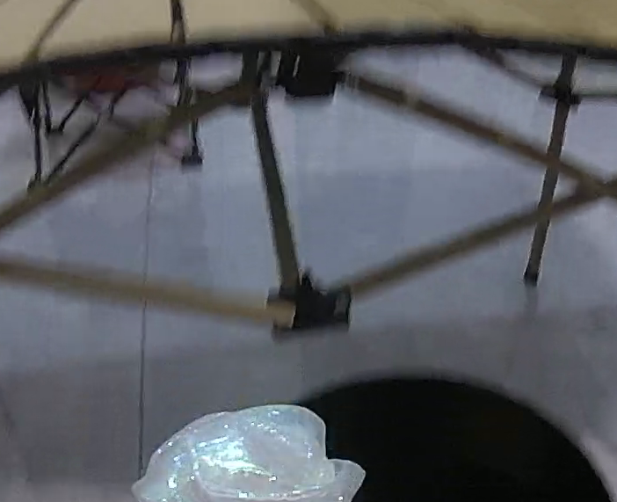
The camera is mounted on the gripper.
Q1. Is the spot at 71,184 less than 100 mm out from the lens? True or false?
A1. false

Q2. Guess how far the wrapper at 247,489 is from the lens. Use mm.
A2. 122 mm

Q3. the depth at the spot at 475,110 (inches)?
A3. 61.6 in

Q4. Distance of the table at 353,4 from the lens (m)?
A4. 0.281 m

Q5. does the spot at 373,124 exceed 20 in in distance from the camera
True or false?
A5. true

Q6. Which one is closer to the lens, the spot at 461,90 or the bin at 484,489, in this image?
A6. the bin at 484,489

